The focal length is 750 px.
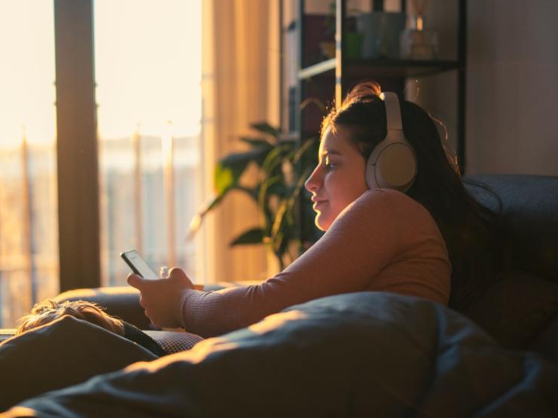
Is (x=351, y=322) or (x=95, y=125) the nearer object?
(x=351, y=322)

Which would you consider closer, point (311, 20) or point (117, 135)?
point (311, 20)

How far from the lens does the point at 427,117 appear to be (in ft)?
4.32

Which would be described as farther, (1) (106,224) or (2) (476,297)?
(1) (106,224)

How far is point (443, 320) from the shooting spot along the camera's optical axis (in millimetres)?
710

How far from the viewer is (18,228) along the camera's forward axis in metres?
3.21

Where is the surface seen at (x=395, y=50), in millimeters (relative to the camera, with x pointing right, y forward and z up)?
(327, 2098, 447)

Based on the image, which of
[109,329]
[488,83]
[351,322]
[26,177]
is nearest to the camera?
[351,322]

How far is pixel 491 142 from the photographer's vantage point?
6.53 ft

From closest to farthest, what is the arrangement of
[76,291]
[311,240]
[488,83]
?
[76,291] → [488,83] → [311,240]

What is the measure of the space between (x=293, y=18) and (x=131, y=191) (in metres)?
1.04

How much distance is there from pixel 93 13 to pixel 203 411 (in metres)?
2.39

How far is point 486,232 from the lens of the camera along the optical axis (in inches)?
46.7

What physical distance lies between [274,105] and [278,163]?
0.77 m

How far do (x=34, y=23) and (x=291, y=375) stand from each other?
104 inches

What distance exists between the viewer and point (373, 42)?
81.7 inches

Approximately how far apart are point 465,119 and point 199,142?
4.78 feet

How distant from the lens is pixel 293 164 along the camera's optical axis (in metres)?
2.48

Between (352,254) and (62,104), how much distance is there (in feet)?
6.40

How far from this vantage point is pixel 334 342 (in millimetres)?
642

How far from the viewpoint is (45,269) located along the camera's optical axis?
3268 mm

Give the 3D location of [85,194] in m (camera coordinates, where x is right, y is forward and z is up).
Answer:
(-0.72, 2.80, 0.05)

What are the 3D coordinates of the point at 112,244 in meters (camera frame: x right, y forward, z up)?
(-0.73, 3.31, -0.16)
